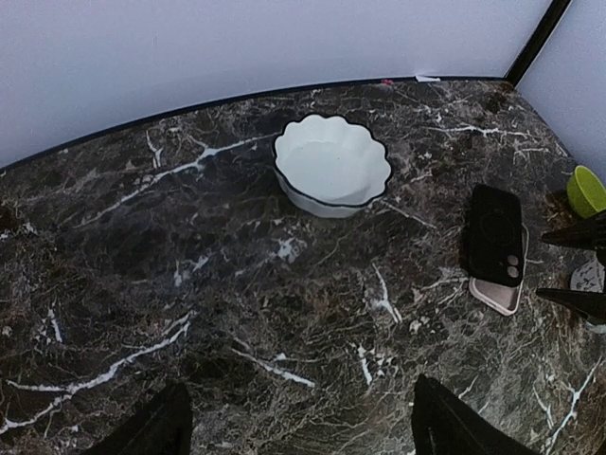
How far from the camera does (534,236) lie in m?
0.405

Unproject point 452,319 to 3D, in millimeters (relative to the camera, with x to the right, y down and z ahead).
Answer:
(176, 102, 327)

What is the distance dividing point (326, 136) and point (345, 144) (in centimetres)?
2.7

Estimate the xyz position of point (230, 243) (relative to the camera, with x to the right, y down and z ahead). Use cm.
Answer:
(-6.8, 1.5, 33.8)

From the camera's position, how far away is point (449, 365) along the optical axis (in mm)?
301

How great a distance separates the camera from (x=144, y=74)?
0.369 metres

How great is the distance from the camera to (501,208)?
38.3 centimetres

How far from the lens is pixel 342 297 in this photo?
0.325 metres

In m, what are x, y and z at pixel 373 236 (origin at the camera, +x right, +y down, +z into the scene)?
(0.090, 0.009, 0.366)

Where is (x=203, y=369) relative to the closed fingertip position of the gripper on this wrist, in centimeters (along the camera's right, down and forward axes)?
(-8.7, 7.5, 18.1)

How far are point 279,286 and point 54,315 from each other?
0.246 m

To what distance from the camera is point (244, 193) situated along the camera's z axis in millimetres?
370

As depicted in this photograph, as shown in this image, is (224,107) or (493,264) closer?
(493,264)

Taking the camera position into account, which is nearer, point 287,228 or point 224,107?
point 287,228

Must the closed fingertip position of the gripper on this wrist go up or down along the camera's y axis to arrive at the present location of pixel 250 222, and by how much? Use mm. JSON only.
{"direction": "up", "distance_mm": 61}

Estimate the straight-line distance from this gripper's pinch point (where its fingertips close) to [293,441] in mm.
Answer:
210

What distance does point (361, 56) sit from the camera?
49.1cm

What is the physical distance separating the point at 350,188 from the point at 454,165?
0.193 meters

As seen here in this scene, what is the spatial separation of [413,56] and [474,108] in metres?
0.157

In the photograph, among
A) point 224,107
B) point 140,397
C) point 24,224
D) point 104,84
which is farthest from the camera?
point 224,107

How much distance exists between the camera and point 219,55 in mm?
396

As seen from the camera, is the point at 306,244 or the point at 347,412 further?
the point at 306,244

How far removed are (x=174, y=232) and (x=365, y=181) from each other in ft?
0.740

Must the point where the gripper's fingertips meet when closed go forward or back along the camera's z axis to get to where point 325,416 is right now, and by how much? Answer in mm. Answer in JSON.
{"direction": "forward", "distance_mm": 173}

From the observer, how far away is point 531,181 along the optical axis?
0.466 m

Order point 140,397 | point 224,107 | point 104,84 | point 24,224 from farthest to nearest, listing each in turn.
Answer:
point 224,107, point 104,84, point 24,224, point 140,397

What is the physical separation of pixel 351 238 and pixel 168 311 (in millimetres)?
211
